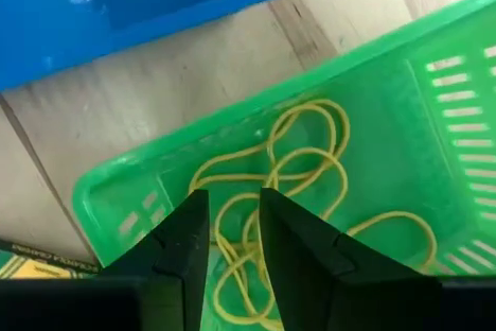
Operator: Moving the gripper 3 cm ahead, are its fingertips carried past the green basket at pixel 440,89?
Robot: No.
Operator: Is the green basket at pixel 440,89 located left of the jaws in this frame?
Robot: No.
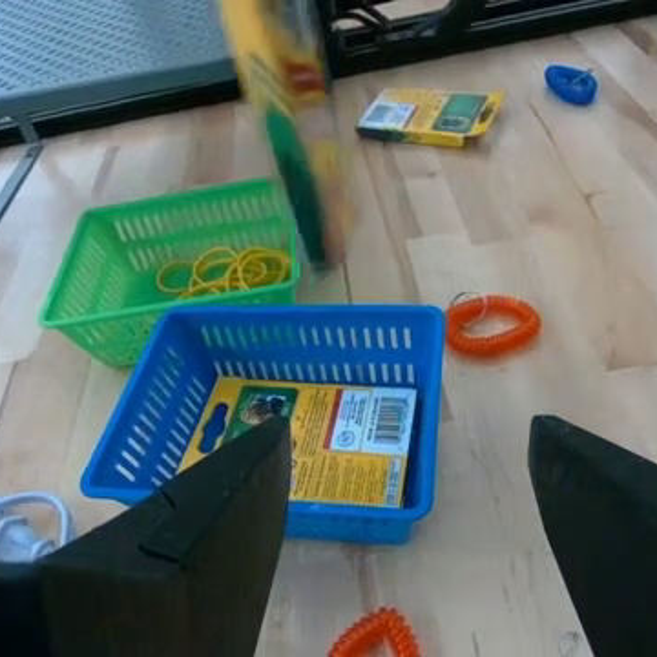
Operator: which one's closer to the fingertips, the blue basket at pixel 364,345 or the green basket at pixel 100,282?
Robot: blue basket
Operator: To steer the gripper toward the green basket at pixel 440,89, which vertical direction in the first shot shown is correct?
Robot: up
